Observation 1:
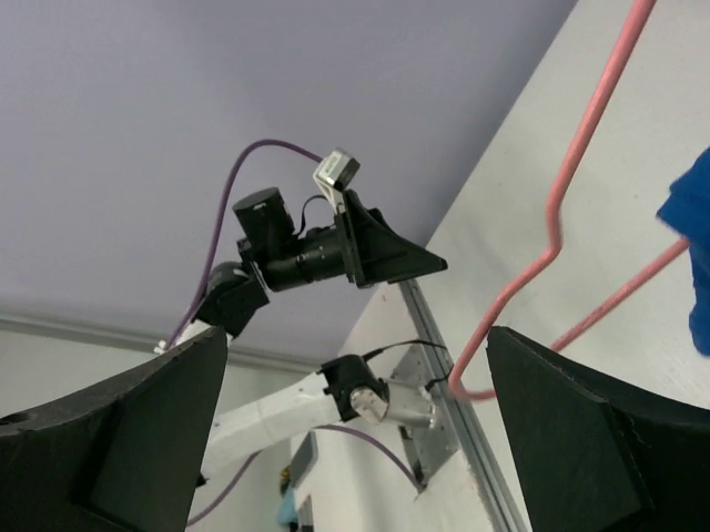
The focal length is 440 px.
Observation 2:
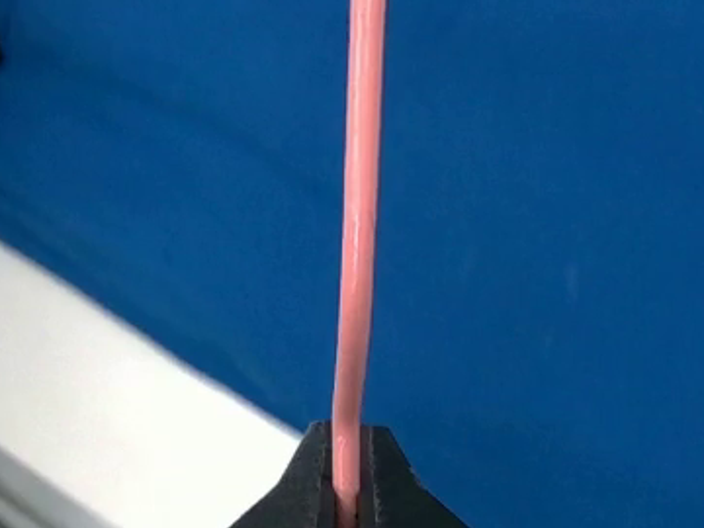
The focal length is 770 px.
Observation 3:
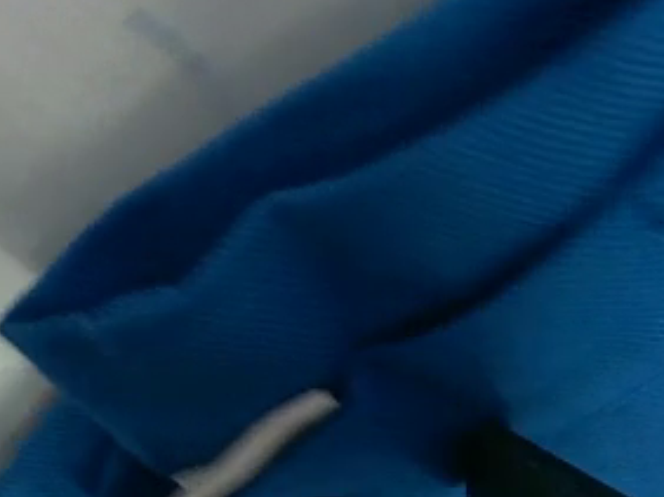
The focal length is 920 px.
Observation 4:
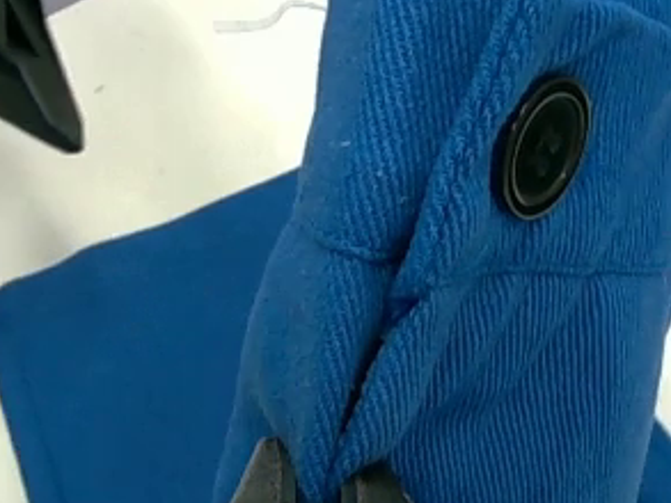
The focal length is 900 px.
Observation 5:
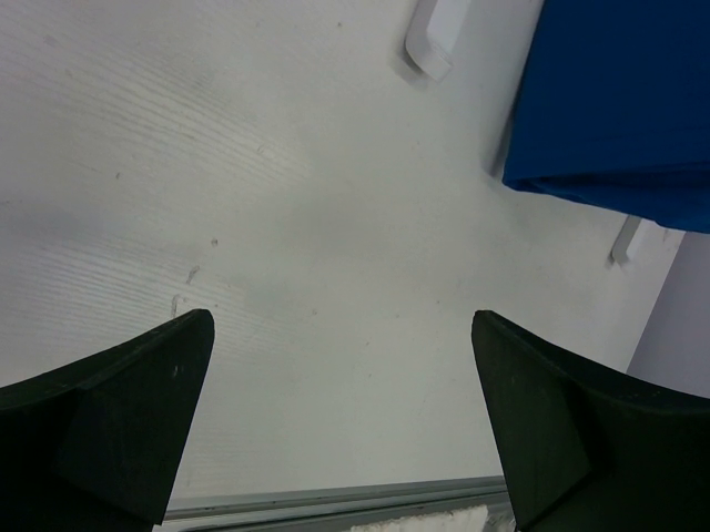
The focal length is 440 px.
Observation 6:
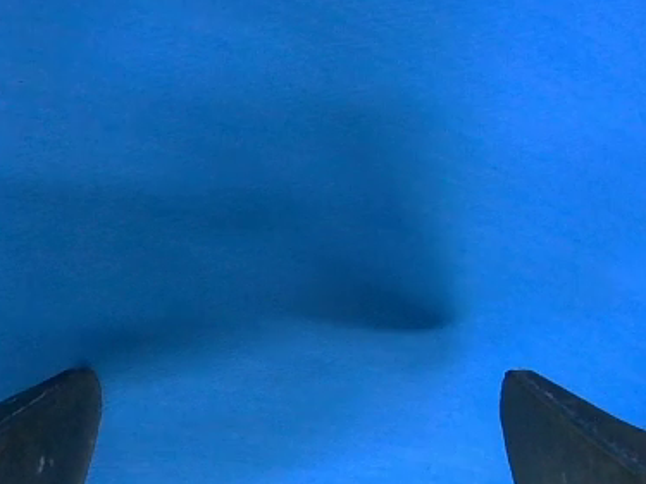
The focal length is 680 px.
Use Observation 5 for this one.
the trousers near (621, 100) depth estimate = 31 cm.
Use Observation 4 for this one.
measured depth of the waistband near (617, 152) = 14 cm.
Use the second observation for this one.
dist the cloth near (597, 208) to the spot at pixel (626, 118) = 4 cm.
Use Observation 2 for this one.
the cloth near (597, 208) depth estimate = 29 cm.
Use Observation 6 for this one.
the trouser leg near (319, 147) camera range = 14 cm.
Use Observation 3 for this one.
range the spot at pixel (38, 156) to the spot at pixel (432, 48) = 5 cm.
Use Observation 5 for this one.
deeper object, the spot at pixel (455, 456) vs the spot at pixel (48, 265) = The spot at pixel (455, 456).
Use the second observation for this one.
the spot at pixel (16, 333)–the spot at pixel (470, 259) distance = 22 cm.
